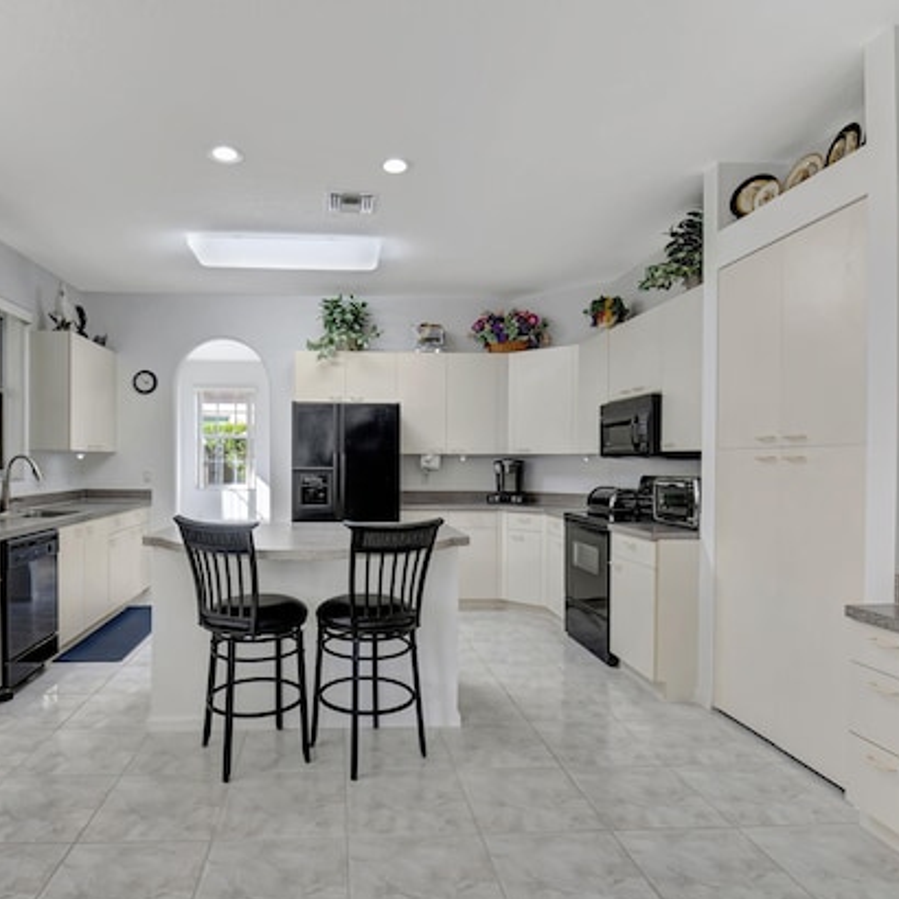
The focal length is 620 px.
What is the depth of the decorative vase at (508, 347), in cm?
542.2
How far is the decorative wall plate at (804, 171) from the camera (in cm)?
271.0
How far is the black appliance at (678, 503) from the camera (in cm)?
359.8
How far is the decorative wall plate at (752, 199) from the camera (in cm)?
299.1
